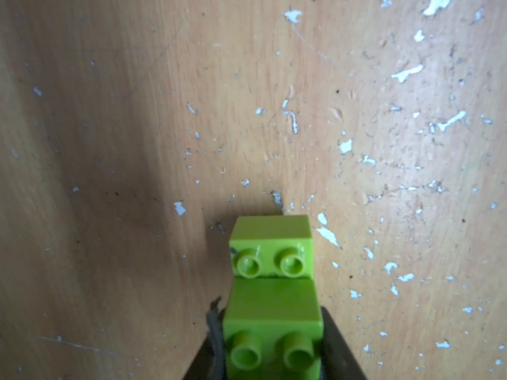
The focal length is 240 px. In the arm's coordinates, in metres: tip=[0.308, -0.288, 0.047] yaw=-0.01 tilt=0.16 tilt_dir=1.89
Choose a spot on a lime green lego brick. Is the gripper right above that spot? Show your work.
Lime green lego brick: at (271, 240)
Spot straight below the gripper: (269, 319)
Error right in the picture ≈ 0.001 m
Error up in the picture ≈ 0.034 m
Picture right, in the arm's axes = (cos(yaw), sin(yaw)) = (cos(-0.01), sin(-0.01)) = (1.000, -0.010)
Picture up, in the arm's axes = (-sin(yaw), cos(yaw)) = (0.010, 1.000)
Move = error right × picture right + error up × picture up = 0.001 × (1.000, -0.010) + 0.034 × (0.010, 1.000) = (0.001, 0.034) m
New position = tip + move = (0.308, -0.288) + (0.001, 0.034) = (0.309, -0.254) m
Distance to move = √(0.001² + 0.034²) = 0.034 m
Lined up (within 0.02 m)? 0.034 ≥ 0.02, so no
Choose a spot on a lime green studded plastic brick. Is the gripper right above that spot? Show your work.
Lime green studded plastic brick: at (273, 326)
Spot straight below the gripper: (269, 319)
Error right in the picture ≈ 0.002 m
Error up in the picture ≈ 0.019 m, ignoring height (the point only appears below the landing spot because of the viewpoint)
Picture right, in the arm's axes = (cos(yaw), sin(yaw)) = (cos(-0.01), sin(-0.01)) = (1.000, -0.010)
Picture up, in the arm's axes = (-sin(yaw), cos(yaw)) = (0.010, 1.000)
Move = error right × picture right + error up × picture up = 0.002 × (1.000, -0.010) + 0.019 × (0.010, 1.000) = (0.002, 0.019) m
New position = tip + move = (0.308, -0.288) + (0.002, 0.019) = (0.310, -0.269) m
Distance to move = √(0.002² + 0.019²) = 0.019 m
Lined up (within 0.02 m)? 0.019 < 0.02, so yes
